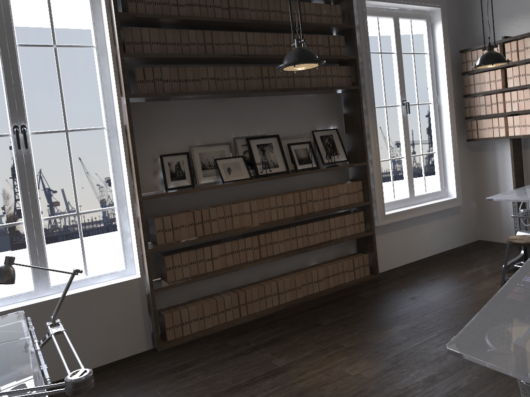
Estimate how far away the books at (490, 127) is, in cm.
548.0
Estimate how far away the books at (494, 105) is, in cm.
540.1
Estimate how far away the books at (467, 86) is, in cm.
567.3
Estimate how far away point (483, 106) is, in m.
5.492
